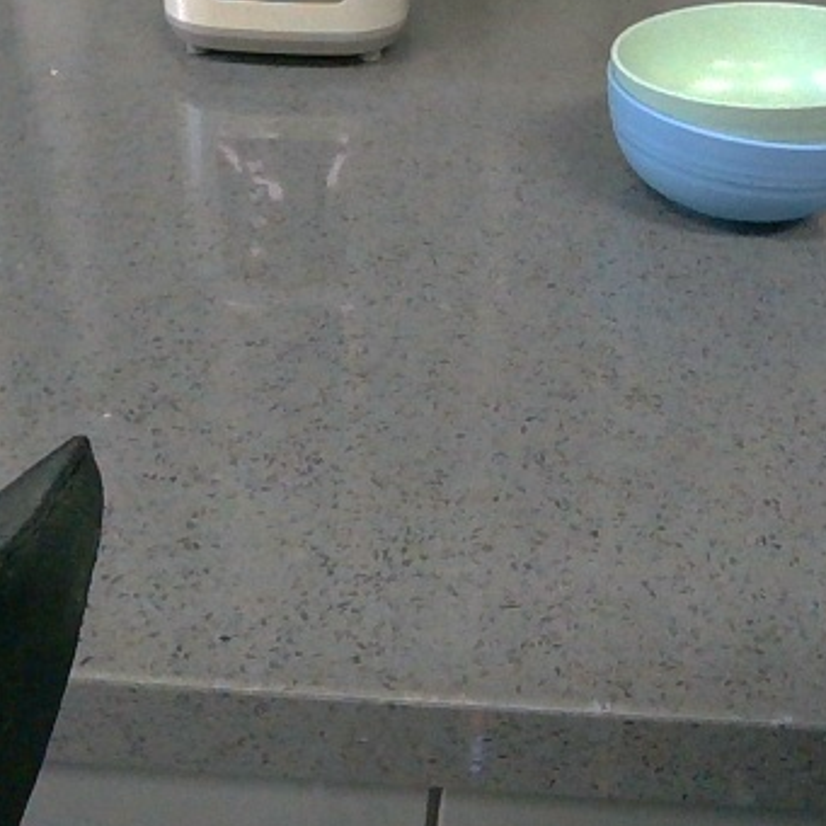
The axial distance from the jaws to the green bowl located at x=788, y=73 is 386 millimetres.
I need to move sideways to line up with the green bowl, and the move is 183 millimetres to the right.
